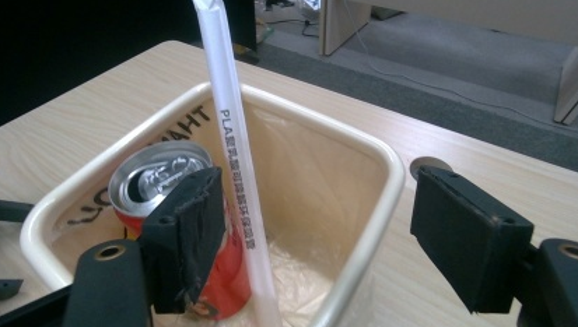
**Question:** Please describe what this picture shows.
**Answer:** A black two-fingered gripper is positioned over a cream-coloured bin on a light wooden table, with a red can and a straw in a printed wrapper inside the bin.

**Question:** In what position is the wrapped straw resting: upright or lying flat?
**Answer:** Upright, leaning slightly

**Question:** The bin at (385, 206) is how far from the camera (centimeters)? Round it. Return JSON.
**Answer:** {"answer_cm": 15}

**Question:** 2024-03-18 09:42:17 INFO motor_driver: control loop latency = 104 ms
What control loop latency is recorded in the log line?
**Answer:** The recorded control loop latency is 104 ms.

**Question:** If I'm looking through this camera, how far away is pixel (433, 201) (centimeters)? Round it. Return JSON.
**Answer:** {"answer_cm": 9}

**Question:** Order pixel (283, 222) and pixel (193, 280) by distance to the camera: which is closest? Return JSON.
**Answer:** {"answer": "pixel (193, 280)"}

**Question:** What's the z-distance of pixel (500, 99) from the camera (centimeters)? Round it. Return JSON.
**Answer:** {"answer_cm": 145}

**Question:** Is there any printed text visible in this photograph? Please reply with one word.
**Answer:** Yes

